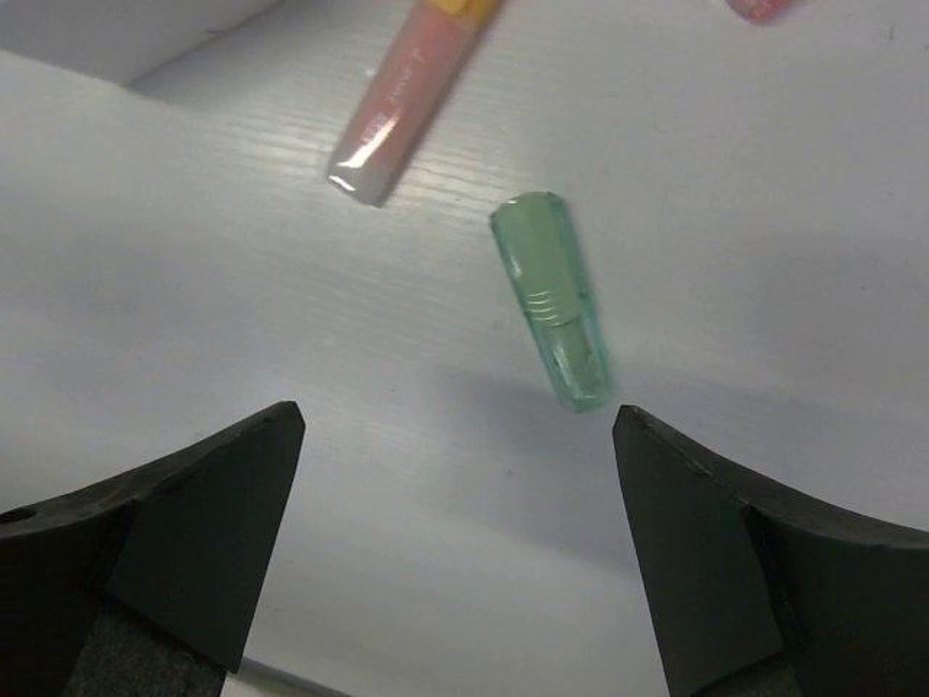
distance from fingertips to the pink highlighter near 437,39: 0.135 m
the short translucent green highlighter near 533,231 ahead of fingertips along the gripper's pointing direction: 0.081 m
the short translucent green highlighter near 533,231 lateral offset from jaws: right: 0.025 m
